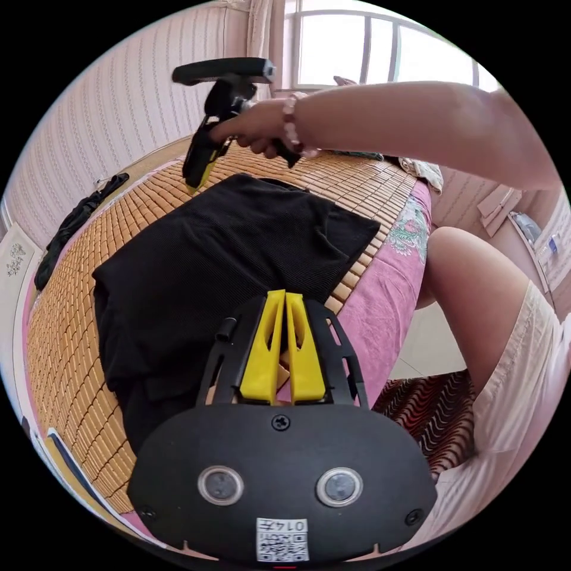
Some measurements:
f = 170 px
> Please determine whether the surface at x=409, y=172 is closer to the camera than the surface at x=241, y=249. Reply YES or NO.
NO
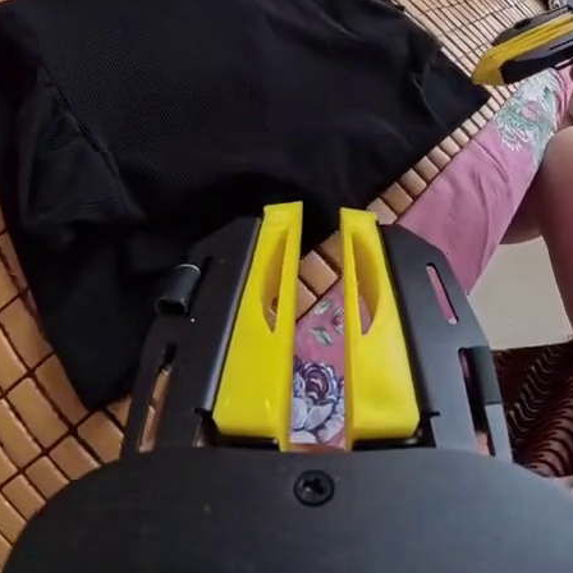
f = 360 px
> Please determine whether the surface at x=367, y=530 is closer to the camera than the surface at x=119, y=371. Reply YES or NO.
YES
